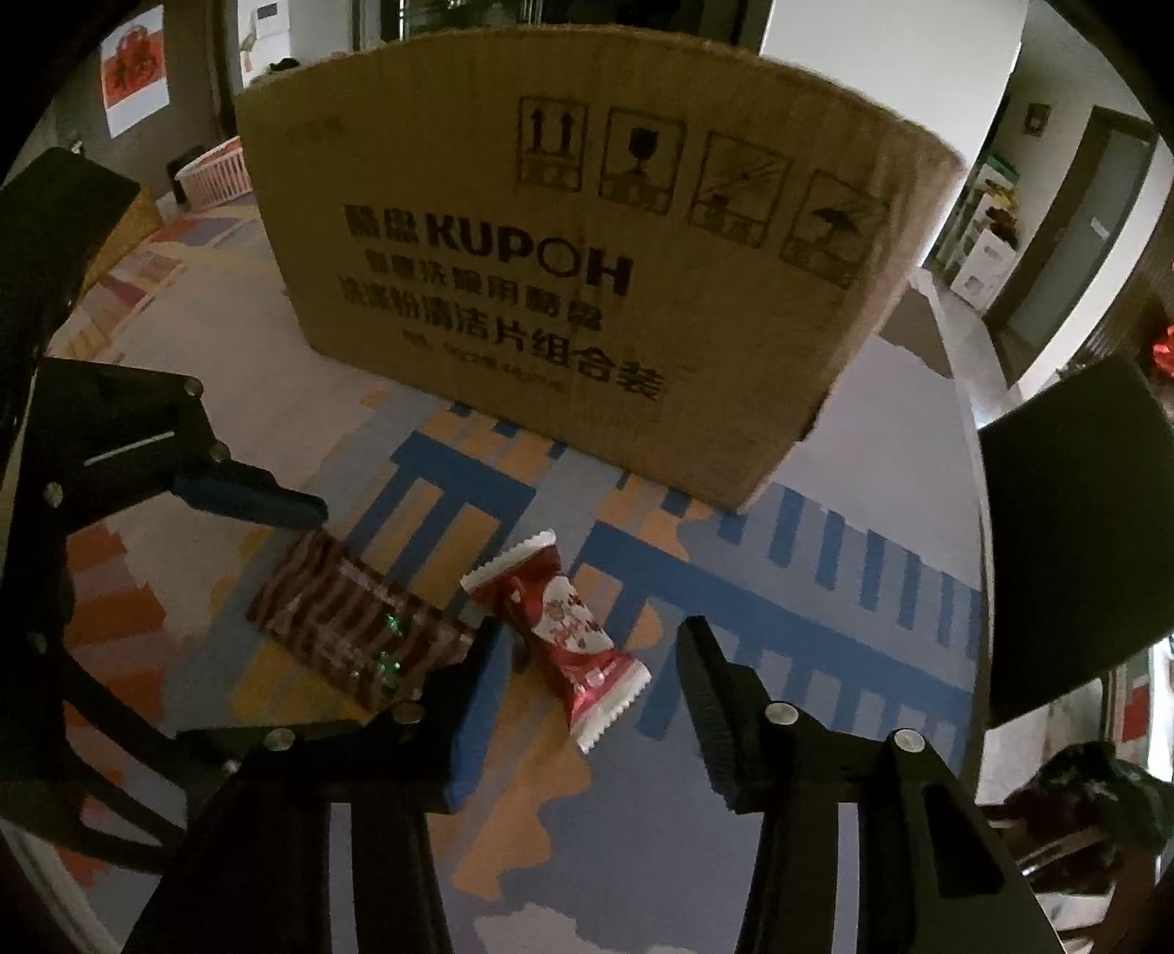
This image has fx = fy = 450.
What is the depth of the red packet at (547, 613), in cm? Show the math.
Real size ≈ 6.3 cm
Endpoints: (503, 553), (619, 713)
Size in pixels = √((619 − 503)² + (713 − 553)²) = 198 px
Distance from the camera = focal length × real size / size in pixels = 450 × 6.3 / 198 = 14.3 cm
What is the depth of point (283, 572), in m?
0.139
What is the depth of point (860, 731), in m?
0.135
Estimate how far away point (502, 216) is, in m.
0.100
